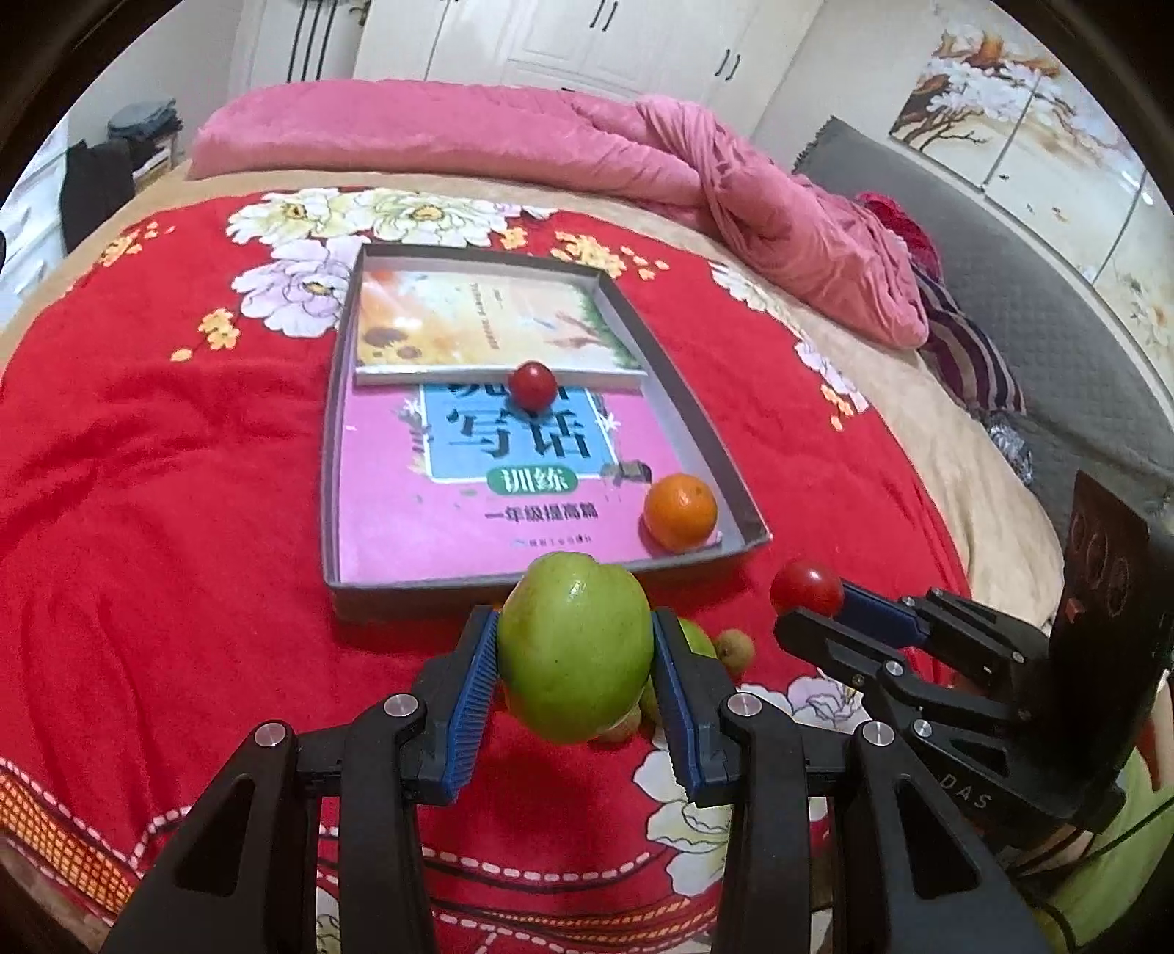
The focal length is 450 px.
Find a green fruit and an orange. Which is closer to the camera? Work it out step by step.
Green fruit: at (577, 621), depth ≈ 9.9 cm
Orange: at (679, 505), depth ≈ 23.0 cm
Comparison: 9.9 < 23.0
Answer: green fruit
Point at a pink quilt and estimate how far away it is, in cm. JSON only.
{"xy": [662, 153], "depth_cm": 65.0}
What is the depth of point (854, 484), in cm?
35.7
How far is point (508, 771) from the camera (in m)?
0.163
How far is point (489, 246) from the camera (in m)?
0.393
